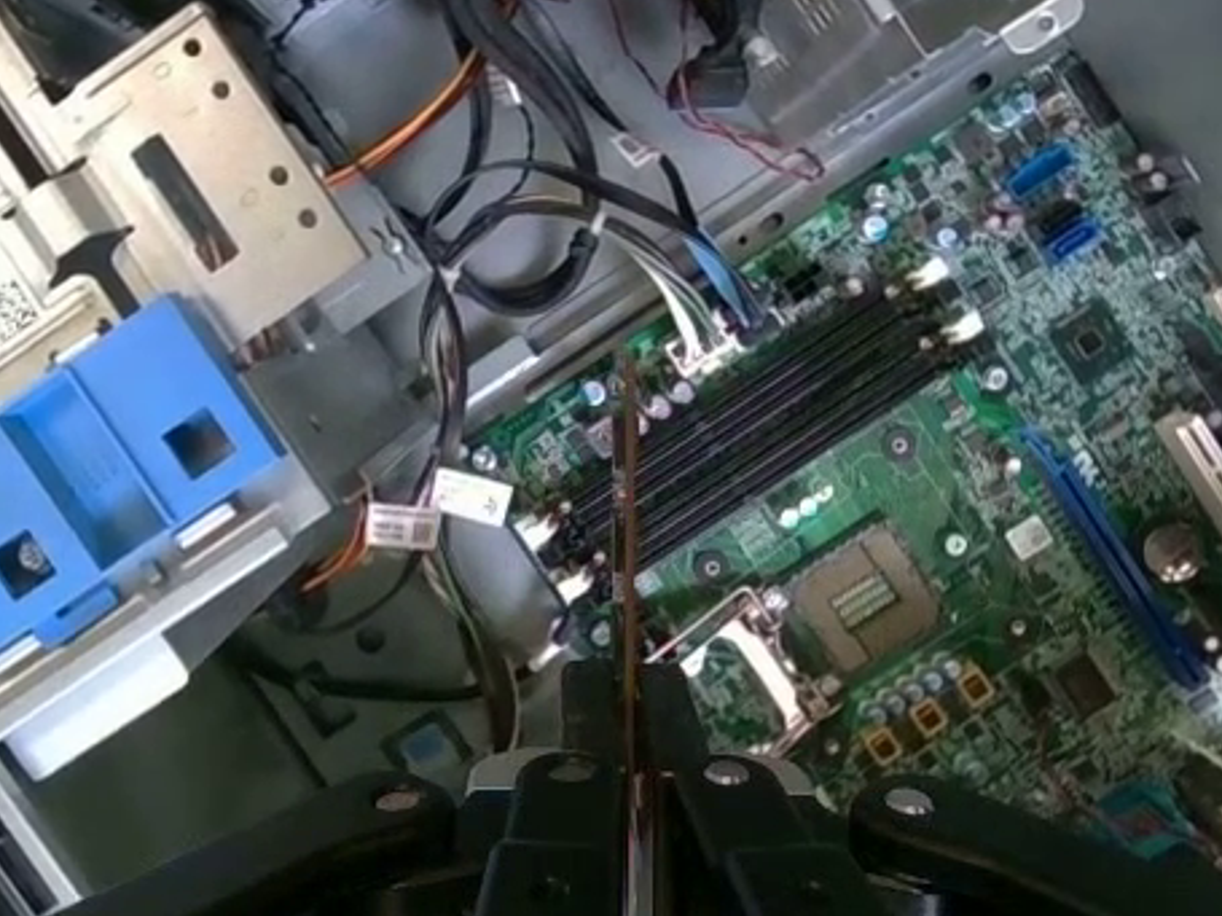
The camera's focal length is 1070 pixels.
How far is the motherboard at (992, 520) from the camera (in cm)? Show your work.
Actual size ≈ 23.6 cm
Edges: (798, 227), (1173, 794)
Size in pixels = √((1173 - 798)² + (794 - 227)²) = 680 px
Distance from the camera = focal length × actual size / size in pixels = 1070 × 23.6 / 680 = 37.1 cm
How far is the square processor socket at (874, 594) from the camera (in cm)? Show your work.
Actual size ≈ 4.1 cm
Edges: (815, 636), (914, 567)
Size in pixels = √((914 - 815)² + (636 - 567)²) = 121 px
Distance from the camera = focal length × actual size / size in pixels = 1070 × 4.1 / 121 = 36.3 cm
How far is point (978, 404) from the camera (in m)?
0.35
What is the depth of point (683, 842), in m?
0.11
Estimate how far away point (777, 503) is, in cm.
35.8
